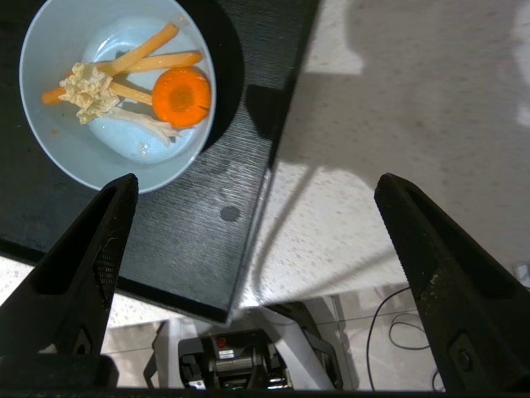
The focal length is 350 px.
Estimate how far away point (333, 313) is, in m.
1.18
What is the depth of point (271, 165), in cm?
24.3
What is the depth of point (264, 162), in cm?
24.2
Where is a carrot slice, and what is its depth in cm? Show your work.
Pixel: (181, 87)
Edge pixels: (181, 67), (181, 127)
Apparent size = 127 − 67 = 60 px
Physical size ≈ 3.7 cm
Distance = focal length × physical size ÷ apparent size = 350 × 3.7 ÷ 60 = 21.6 cm
